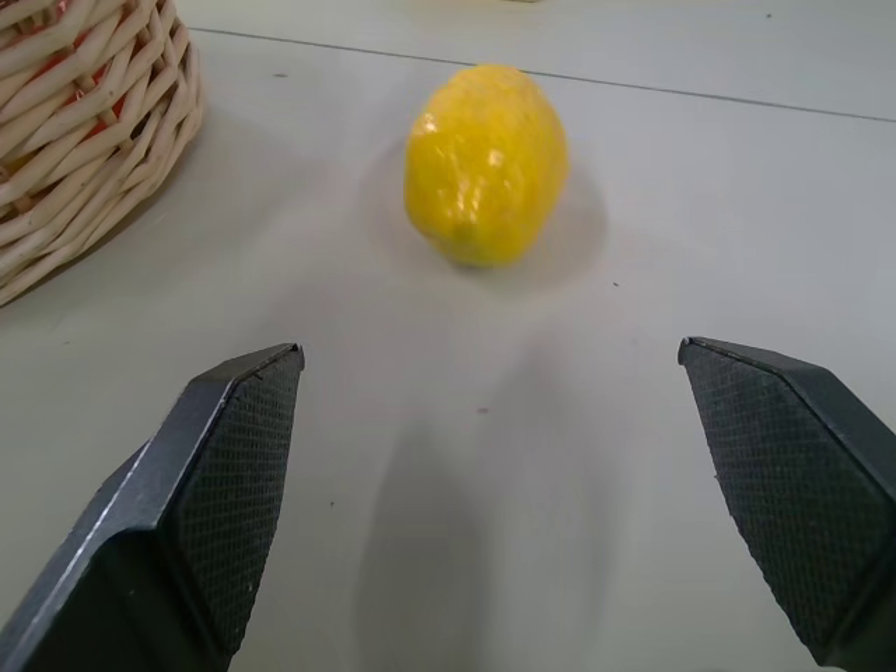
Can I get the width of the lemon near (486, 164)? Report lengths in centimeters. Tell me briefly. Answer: A gripper closing on the lemon near (486, 164) needs an opening of about 4.7 centimeters.
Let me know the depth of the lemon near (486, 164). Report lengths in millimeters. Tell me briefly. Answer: The range from the camera to the lemon near (486, 164) is 148 millimeters.
